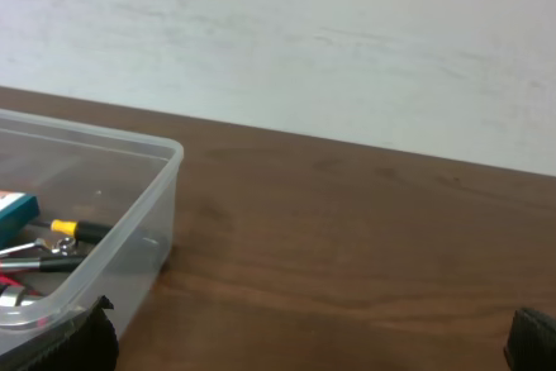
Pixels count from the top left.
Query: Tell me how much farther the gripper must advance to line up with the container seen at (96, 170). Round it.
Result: It's 9 inches.
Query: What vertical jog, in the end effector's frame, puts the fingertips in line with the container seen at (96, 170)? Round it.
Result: It's 2 inches down in the gripper's frame.
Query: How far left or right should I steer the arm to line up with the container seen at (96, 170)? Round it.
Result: Roughly 7 inches left.
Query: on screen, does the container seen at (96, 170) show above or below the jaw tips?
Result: In the image, the container seen at (96, 170) is above the jaw tips.
